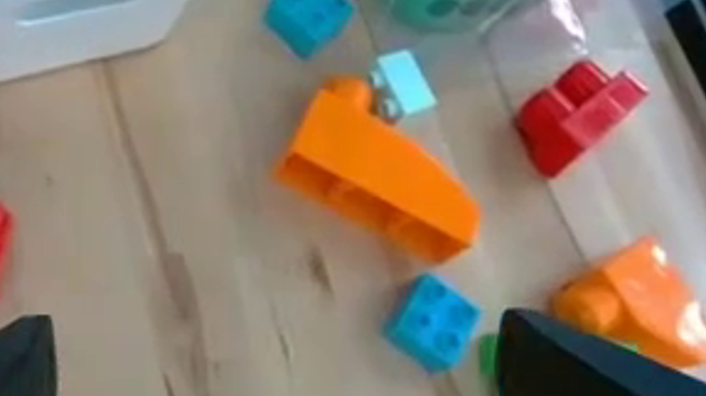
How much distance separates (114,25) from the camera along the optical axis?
347 millimetres

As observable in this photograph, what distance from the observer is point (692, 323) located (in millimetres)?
410

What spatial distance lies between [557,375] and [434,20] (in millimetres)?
345

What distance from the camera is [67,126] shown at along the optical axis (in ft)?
1.172

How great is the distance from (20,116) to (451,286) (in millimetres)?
221

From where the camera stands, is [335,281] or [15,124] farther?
[335,281]

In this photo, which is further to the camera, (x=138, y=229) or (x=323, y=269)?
(x=323, y=269)

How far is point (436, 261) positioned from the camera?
40.1 centimetres

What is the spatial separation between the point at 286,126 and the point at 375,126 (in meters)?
0.047

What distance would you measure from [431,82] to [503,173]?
6.1 centimetres

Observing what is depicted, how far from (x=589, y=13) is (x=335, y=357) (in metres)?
0.221

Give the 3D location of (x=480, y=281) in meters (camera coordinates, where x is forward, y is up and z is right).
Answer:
(0.411, -0.042, 0.061)

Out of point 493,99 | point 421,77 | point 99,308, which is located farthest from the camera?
point 493,99

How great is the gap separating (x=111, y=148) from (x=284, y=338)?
4.64 inches

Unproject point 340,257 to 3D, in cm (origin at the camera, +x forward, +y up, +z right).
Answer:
(38.6, -2.8, -0.7)

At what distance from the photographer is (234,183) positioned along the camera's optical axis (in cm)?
37.9

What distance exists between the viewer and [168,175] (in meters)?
0.368

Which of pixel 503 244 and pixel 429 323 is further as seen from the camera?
pixel 503 244

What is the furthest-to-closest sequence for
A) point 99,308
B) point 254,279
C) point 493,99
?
point 493,99 → point 254,279 → point 99,308

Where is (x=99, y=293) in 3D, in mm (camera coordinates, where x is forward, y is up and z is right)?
(335, -41, -110)

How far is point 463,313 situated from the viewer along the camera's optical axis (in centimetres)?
37.6

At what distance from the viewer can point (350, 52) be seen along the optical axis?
0.434 meters

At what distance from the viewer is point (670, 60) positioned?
52.0cm
